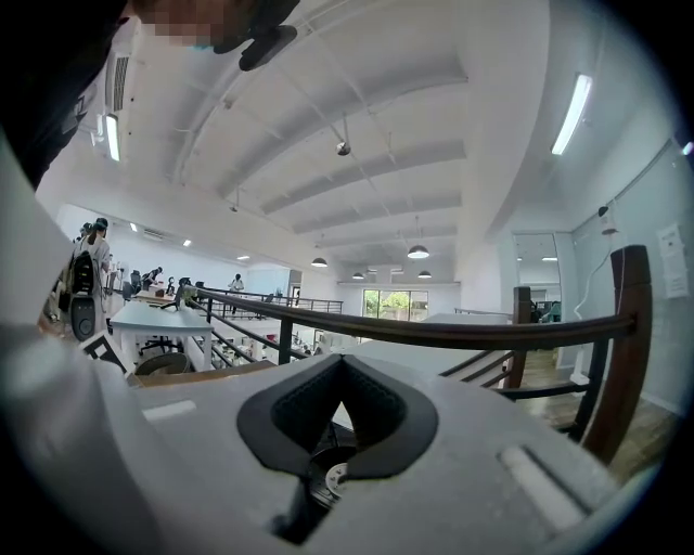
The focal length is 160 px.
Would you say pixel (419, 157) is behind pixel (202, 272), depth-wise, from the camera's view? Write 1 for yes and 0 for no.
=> 0
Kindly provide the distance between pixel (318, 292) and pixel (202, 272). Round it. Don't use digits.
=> four hundred eleven centimetres
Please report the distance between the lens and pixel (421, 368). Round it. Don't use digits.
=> one hundred seventy-one centimetres
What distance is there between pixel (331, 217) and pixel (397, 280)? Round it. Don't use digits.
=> three hundred forty-five centimetres
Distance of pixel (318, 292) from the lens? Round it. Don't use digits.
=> five hundred eighty-four centimetres
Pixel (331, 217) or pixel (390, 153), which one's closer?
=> pixel (390, 153)
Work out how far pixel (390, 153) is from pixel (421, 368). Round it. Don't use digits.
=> three hundred fifty-four centimetres
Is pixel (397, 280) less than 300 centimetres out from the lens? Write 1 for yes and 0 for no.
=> 0
